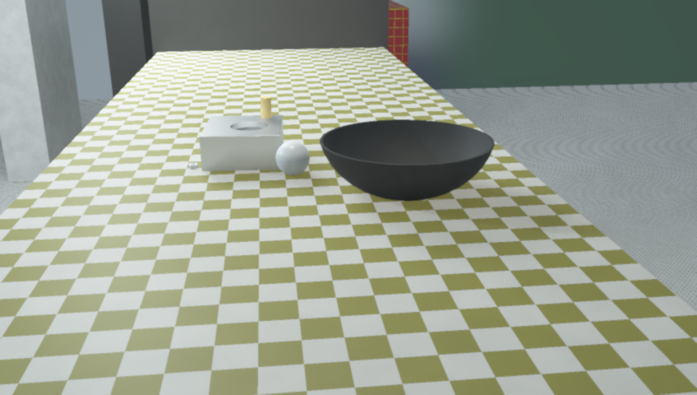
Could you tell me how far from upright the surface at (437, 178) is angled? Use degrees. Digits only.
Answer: 29
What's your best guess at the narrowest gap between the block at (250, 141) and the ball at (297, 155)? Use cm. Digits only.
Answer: 0.5
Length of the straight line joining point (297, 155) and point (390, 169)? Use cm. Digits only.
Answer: 16.2
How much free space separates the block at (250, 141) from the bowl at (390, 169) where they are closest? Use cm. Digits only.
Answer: 6.9
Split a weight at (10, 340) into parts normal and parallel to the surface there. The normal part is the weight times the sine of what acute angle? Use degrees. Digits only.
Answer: 90
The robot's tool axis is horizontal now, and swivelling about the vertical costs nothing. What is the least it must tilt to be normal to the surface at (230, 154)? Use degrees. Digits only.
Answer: 0
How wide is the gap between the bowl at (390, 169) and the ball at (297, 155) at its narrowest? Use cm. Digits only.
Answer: 3.4
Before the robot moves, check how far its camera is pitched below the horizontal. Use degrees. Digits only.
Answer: 20
